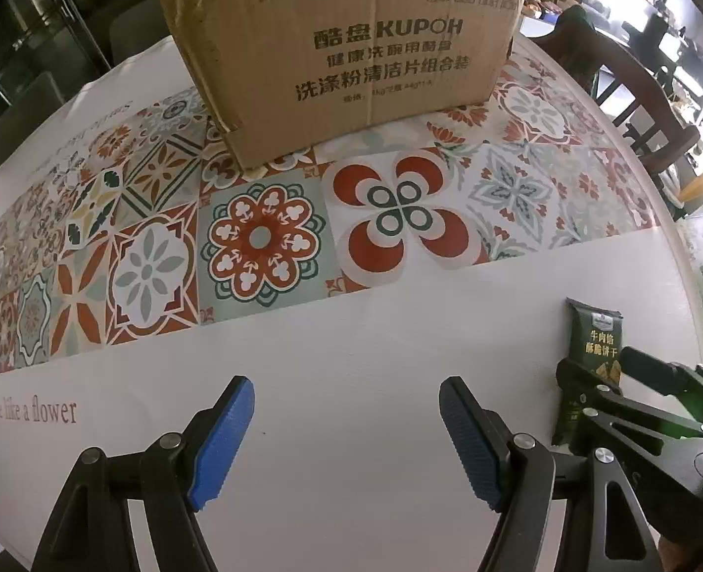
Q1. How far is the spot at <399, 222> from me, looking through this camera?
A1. 18.4 cm.

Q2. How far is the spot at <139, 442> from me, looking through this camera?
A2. 14.1 cm.

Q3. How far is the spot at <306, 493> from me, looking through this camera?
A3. 13.3 cm.

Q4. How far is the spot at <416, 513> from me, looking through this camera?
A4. 12.7 cm.

